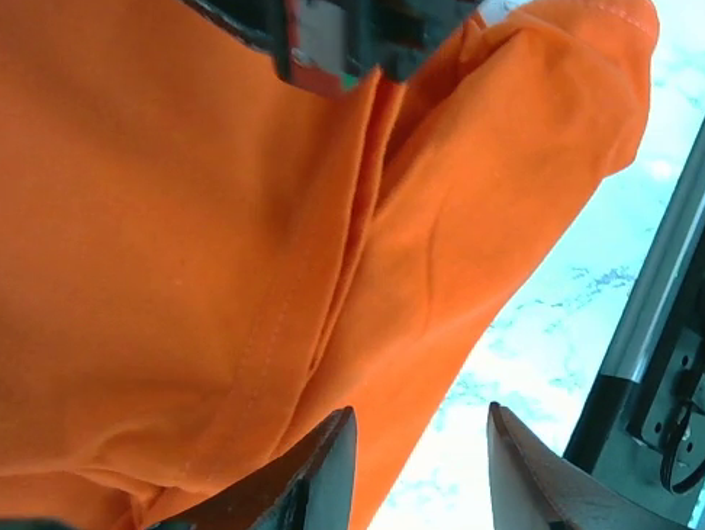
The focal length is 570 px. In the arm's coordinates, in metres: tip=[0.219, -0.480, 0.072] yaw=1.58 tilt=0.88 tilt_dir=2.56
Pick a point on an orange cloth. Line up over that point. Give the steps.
Orange cloth: at (208, 254)
Spot straight below the gripper: (365, 390)
Gap right in the image ≈ -0.039 m
Gap up in the image ≈ 0.042 m
Image right, in the arm's axes = (cos(yaw), sin(yaw)) = (cos(1.58), sin(1.58)) = (-0.009, 1.000)
Image up, in the arm's axes = (-sin(yaw), cos(yaw)) = (-1.000, -0.009)
Move = gap right × image right + gap up × image up = -0.039 × (-0.009, 1.000) + 0.042 × (-1.000, -0.009) = (-0.042, -0.039) m
New position = tip + move = (0.219, -0.480) + (-0.042, -0.039) = (0.177, -0.519) m
Distance to move = √((-0.042)² + (-0.039)²) = 0.057 m
Lined up before moving (within 0.02 m)? 0.057 ≥ 0.02, so no
